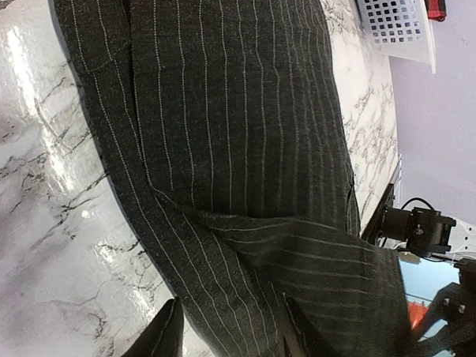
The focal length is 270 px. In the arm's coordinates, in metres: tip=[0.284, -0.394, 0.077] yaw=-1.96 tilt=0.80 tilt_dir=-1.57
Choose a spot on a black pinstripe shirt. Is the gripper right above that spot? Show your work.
Black pinstripe shirt: pixel (232, 135)
Spot straight below the gripper: (156, 260)
Error right in the image ≈ 0.047 m
Error up in the image ≈ 0.066 m
Image right, in the arm's axes = (cos(yaw), sin(yaw)) = (cos(-1.96), sin(-1.96)) = (-0.379, -0.925)
Image up, in the arm's axes = (-sin(yaw), cos(yaw)) = (0.925, -0.379)
Move = error right × image right + error up × image up = 0.047 × (-0.379, -0.925) + 0.066 × (0.925, -0.379) = (0.043, -0.068) m
Goal = tip + move = (0.284, -0.394) + (0.043, -0.068) = (0.327, -0.462) m
Length of the move = √(0.043² + (-0.068)²) = 0.080 m
Lined up (within 0.02 m)? 0.080 ≥ 0.02, so no
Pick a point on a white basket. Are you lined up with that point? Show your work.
White basket: pixel (393, 13)
Spot straight below the gripper: (156, 260)
Error right in the image ≈ 0.315 m
Error up in the image ≈ 0.237 m
Image right, in the arm's axes = (cos(yaw), sin(yaw)) = (cos(-1.96), sin(-1.96)) = (-0.379, -0.925)
Image up, in the arm's axes = (-sin(yaw), cos(yaw)) = (0.925, -0.379)
Move = error right × image right + error up × image up = 0.315 × (-0.379, -0.925) + 0.237 × (0.925, -0.379) = (0.100, -0.381) m
Goal = tip + move = (0.284, -0.394) + (0.100, -0.381) = (0.384, -0.775) m
Length of the move = √(0.100² + (-0.381)²) = 0.394 m
Lined up (within 0.02 m)? 0.394 ≥ 0.02, so no
